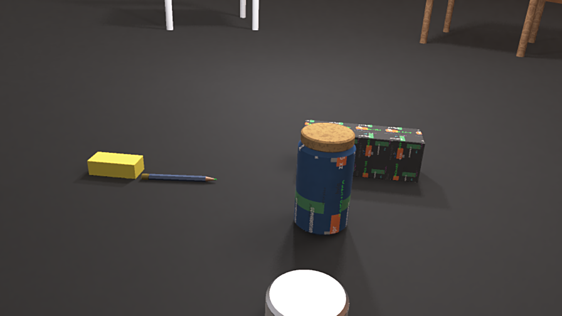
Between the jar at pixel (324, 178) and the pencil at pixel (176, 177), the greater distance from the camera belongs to the pencil.
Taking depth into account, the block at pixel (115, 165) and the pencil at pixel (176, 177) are 100 mm apart.
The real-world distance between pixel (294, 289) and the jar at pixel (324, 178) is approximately 160 mm.
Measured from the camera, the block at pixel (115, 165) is 747 mm away.
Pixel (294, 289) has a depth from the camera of 475 mm.
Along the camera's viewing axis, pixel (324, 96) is 1211 mm out.
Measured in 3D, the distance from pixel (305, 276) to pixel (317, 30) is 1818 mm.
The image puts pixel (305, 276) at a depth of 494 mm.
